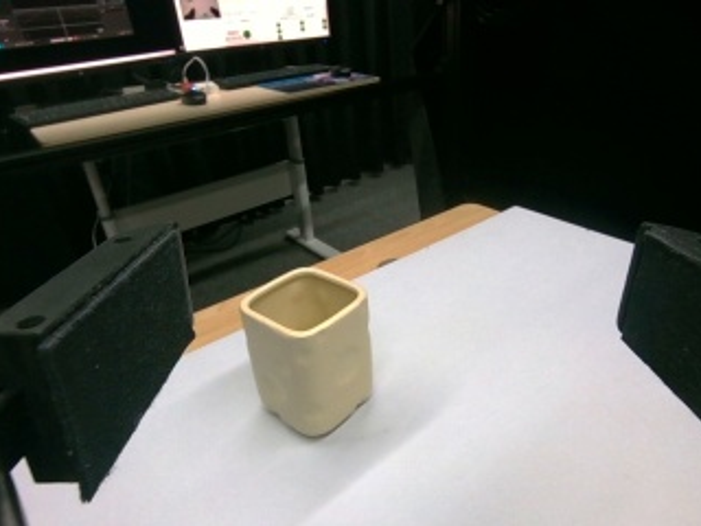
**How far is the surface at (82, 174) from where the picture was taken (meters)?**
1.80 m

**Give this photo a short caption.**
Cream cup between black gripper jaws

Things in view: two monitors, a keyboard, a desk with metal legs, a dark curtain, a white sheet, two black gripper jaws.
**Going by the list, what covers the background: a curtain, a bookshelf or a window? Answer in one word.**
Curtain

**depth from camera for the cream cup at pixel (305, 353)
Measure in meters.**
0.34 m

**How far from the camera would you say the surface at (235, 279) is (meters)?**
1.95 m

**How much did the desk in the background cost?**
The photo can't tell us what the desk cost.

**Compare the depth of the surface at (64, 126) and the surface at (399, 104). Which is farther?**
the surface at (399, 104)

